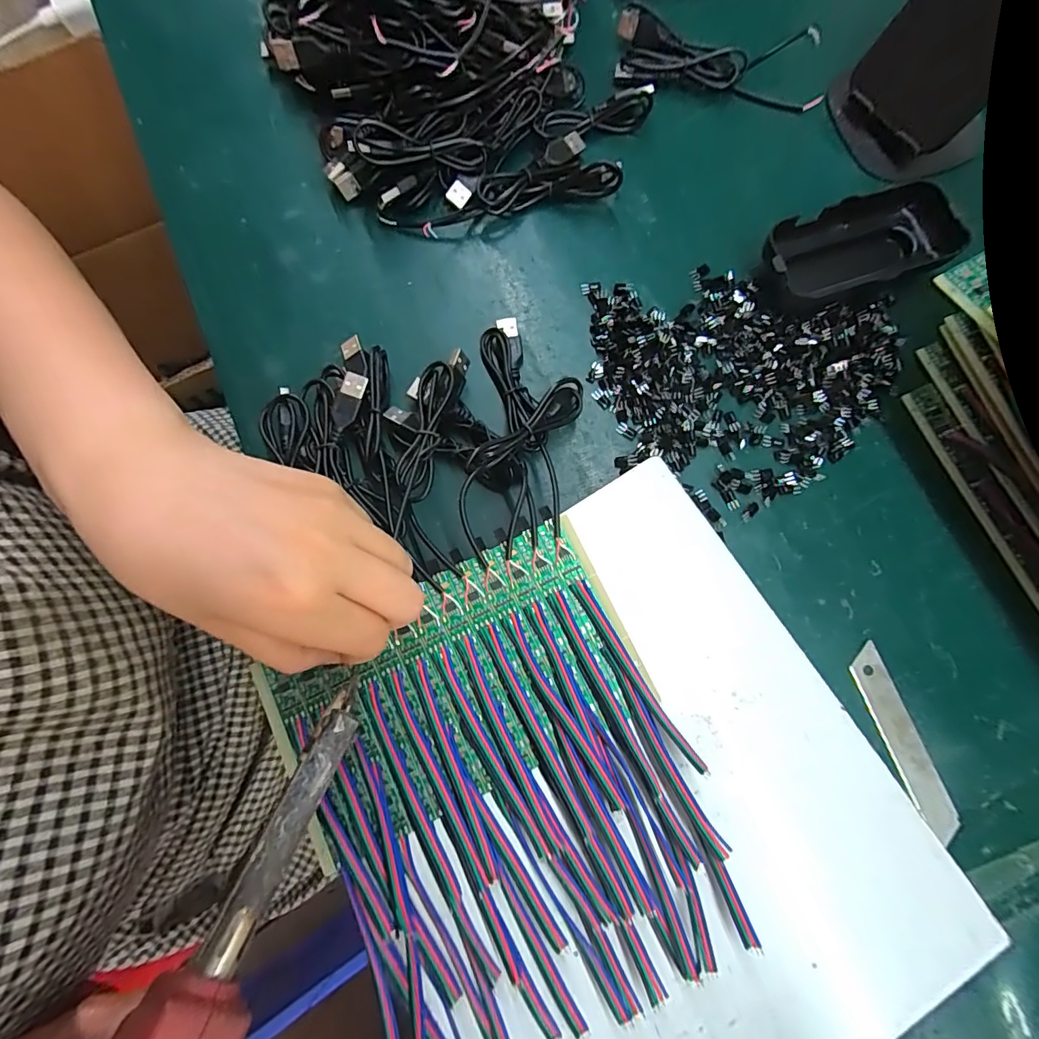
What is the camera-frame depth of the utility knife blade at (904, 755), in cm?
25.1
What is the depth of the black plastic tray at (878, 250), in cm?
28.8
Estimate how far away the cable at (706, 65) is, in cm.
32.1
